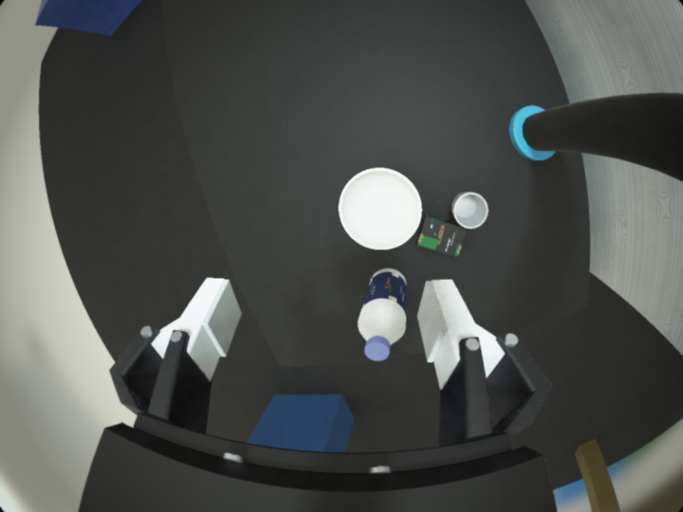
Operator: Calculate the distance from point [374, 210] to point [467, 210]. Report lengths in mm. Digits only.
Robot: 154
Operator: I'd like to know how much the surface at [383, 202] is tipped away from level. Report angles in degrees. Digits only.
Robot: 0
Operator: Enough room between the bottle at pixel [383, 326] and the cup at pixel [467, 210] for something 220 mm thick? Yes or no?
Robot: No
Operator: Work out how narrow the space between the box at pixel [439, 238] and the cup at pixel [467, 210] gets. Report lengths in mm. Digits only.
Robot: 7
